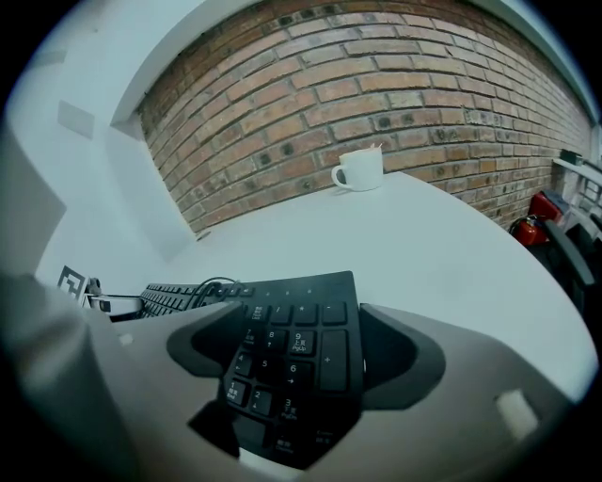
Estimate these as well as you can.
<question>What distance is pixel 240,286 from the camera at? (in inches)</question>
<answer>5 in, roughly.</answer>
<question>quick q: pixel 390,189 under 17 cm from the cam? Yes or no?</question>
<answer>No.</answer>
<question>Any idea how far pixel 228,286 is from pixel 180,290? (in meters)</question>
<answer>Around 0.08 m.</answer>
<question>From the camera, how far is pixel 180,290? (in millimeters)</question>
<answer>Depth: 136 mm.</answer>
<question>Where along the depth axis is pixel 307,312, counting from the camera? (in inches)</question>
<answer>The camera is 4 in from pixel 307,312.</answer>
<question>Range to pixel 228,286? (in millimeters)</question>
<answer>Pixel 228,286 sits about 124 mm away.</answer>
